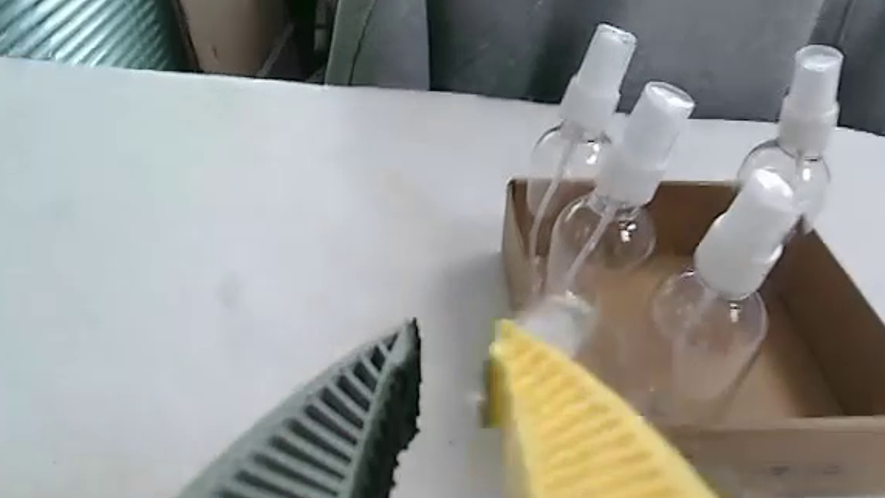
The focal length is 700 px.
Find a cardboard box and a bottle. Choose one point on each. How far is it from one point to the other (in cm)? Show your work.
Cardboard box: pixel (833, 378), depth ~ 32.8 cm
Bottle: pixel (567, 150), depth ~ 30.8 cm
Difference in the image plane ~ 16.4 cm
Depth difference = 32.8 - 30.8 = 2.0 cm
Straight-line distance = sqrt(difference in the image plane**2 + depth difference**2) = sqrt(16.4**2 + 2.0**2) = 16.5 cm
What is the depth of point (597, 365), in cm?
32.6
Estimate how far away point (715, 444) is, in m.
0.252
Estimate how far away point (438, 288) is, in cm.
36.0
